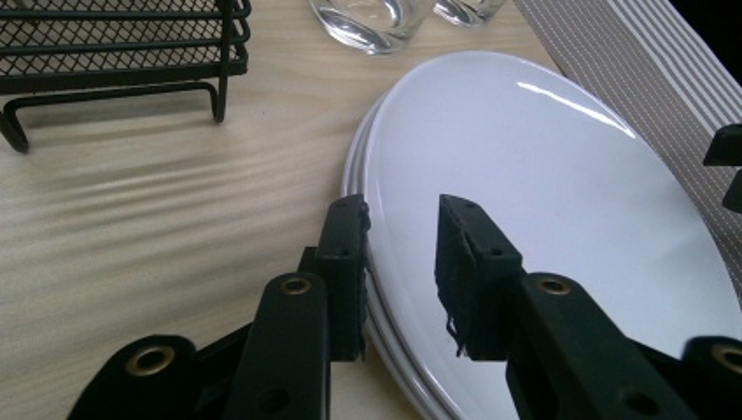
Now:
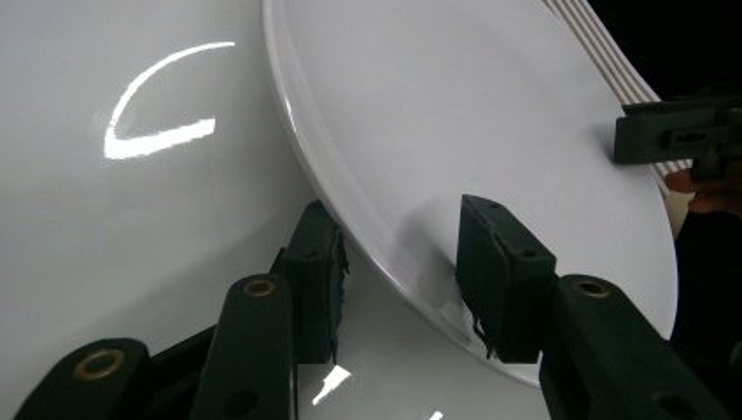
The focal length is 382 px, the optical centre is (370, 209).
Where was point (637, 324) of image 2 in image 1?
on the gripper
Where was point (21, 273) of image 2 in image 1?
[410, 251]
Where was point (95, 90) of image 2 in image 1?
[425, 155]
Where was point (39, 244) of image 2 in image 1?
[413, 237]
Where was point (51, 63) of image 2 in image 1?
[411, 141]
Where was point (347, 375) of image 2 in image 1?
hidden
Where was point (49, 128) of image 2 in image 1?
[411, 176]
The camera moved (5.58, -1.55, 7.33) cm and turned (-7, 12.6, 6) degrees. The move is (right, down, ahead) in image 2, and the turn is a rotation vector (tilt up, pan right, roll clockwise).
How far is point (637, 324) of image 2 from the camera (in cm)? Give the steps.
In image 1: it moves with the camera, so can't triangulate
Depth ≈ 5.8 cm
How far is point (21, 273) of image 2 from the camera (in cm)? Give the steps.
In image 1: (410, 251)
Lens distortion: small
With the camera's turn undone = (410, 251) rotated by (7, -12.6, -6) degrees = (327, 204)
Shift in x = 327 − 21 = 306 px
Pixels from centre = 327 − 370 = -43 px
Depth = (focal length × move right − pixels from centre × move ahead) / shift = (382 × 5.58 − (-43) × 7.33) / 306 = (2131.56 − (-315.19)) / 306 = 2446.75 / 306 = 8.0 cm
